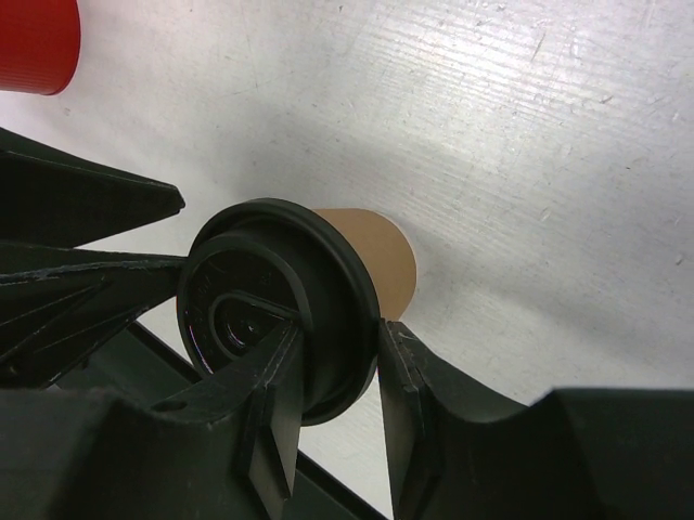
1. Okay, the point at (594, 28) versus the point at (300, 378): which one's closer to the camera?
the point at (300, 378)
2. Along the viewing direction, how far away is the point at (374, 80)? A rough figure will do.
22 cm
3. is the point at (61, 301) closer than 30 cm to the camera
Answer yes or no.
yes
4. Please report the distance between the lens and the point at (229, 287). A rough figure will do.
15 cm
